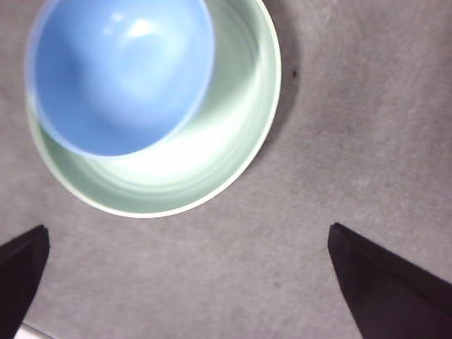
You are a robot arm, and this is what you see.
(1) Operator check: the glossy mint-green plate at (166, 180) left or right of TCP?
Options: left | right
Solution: left
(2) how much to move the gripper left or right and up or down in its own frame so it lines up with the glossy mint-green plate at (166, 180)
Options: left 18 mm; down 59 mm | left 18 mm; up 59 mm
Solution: left 18 mm; down 59 mm
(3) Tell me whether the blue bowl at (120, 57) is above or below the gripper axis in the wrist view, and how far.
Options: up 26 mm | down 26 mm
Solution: up 26 mm
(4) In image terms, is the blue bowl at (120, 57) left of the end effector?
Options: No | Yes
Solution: Yes
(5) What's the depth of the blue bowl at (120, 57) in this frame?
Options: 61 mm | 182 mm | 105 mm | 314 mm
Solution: 314 mm
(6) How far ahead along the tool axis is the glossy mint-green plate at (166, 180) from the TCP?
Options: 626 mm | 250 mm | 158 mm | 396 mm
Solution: 158 mm
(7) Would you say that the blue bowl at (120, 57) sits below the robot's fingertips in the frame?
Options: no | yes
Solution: no
